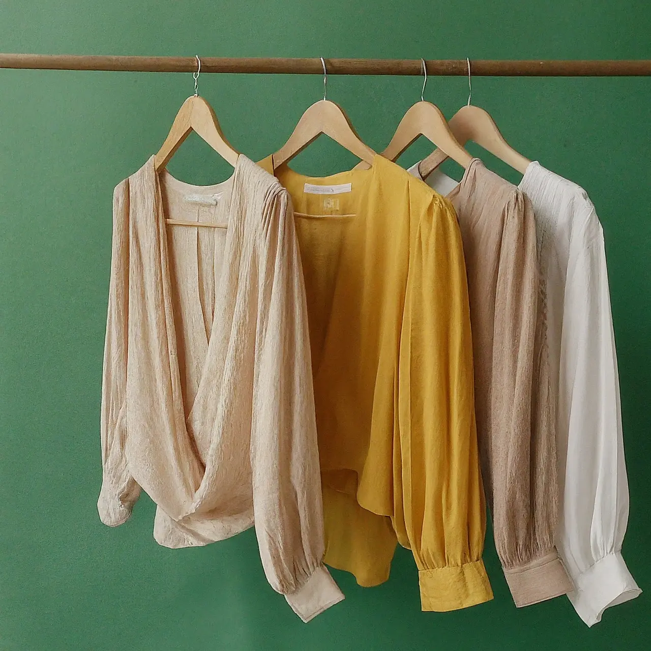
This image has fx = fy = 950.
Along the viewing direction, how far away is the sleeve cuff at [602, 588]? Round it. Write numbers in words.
Four feet.

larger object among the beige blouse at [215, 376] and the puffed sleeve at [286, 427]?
The beige blouse.

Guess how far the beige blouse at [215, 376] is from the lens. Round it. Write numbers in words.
Four feet.

